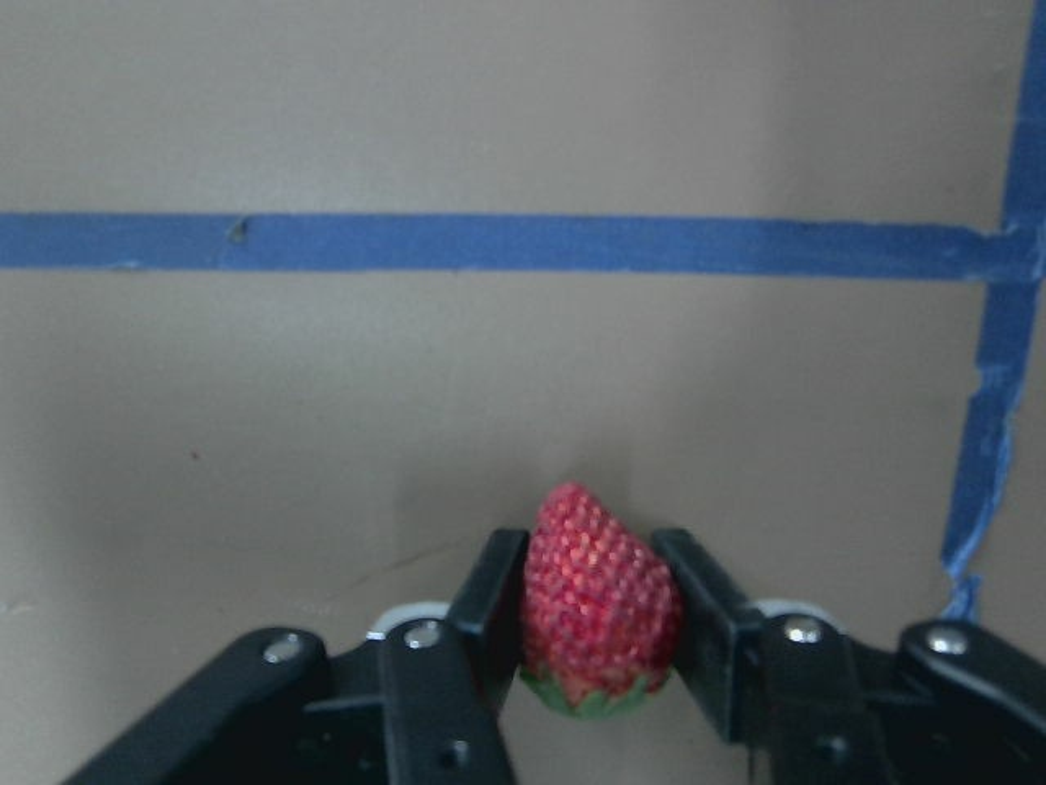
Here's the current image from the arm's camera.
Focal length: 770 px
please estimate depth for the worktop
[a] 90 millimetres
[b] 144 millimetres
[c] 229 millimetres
[b] 144 millimetres
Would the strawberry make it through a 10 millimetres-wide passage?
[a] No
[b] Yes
[a] No
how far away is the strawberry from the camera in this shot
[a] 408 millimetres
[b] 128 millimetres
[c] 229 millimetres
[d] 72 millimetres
[b] 128 millimetres
